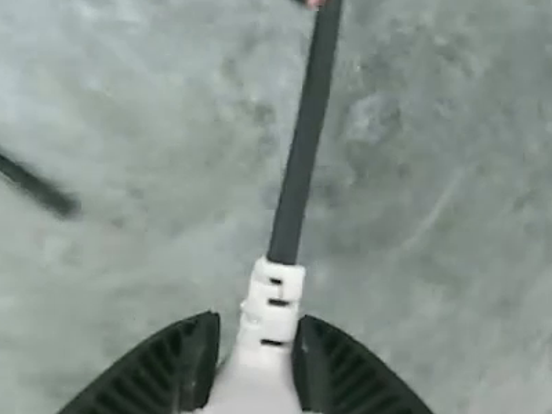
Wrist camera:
The depth of the spot at x=547, y=58 is 14.9 cm.
A straight line from the spot at x=494, y=196 to the spot at x=331, y=255 would be 4.5 cm long.
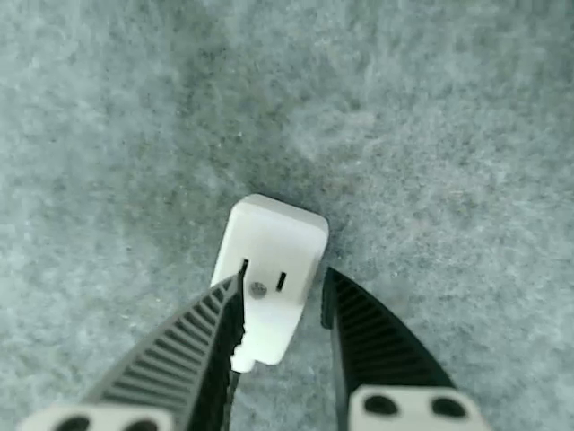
The depth of the white socket at x=273, y=237 is 11.9 cm.
A straight line from the spot at x=541, y=106 to the white socket at x=273, y=237 would be 8.4 cm long.
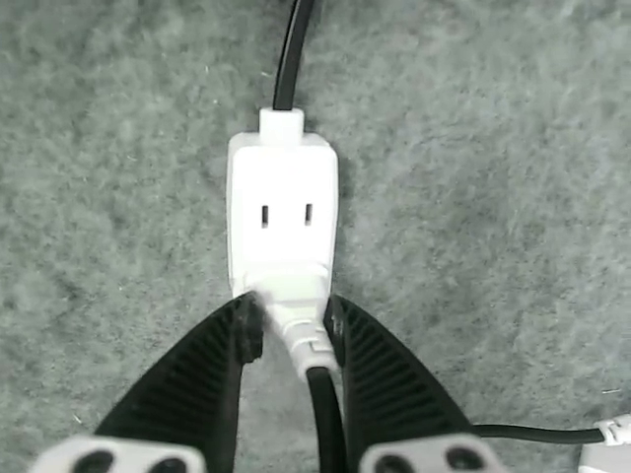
The depth of the white outlet socket at x=283, y=211 is 13.4 cm.
A straight line from the white two-prong plug at x=297, y=330 to the white outlet socket at x=283, y=211 would be 3.6 cm long.
